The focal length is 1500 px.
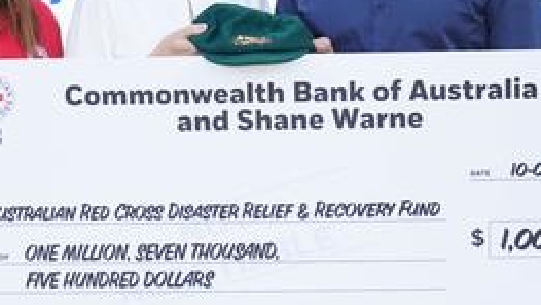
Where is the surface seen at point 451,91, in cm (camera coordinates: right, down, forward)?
(41, -14, 340)

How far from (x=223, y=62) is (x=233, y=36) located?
0.07 m

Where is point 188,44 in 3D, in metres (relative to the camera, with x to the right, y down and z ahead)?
(-0.19, -0.25, 3.51)

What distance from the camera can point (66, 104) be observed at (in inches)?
138

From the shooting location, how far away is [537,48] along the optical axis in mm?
3473

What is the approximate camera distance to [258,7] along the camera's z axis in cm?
384

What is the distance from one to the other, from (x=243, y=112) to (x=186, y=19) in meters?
0.38

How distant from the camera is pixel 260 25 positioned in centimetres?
339

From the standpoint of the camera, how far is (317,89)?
343 cm

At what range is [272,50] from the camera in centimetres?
338

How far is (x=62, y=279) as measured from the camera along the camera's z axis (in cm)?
359

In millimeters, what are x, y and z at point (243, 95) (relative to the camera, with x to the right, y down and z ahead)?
(-62, -131, 3466)

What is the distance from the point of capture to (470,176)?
3457 mm

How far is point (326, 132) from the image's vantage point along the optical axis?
136 inches

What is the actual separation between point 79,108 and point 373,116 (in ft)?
2.26

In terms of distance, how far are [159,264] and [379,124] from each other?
24.5 inches
